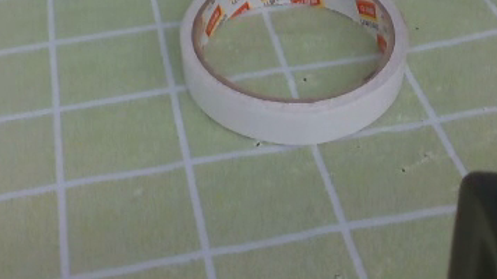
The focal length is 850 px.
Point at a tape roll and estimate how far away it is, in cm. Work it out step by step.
Pixel: (267, 119)
Edge pixels: (182, 54), (405, 54)
Apparent size = 405 - 182 = 223 px
Real size ≈ 9.1 cm
Depth = focal length × real size / apparent size = 850 × 9.1 / 223 = 34.7 cm
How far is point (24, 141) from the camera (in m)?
0.348
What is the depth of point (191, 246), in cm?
30.3
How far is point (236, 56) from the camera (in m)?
0.376
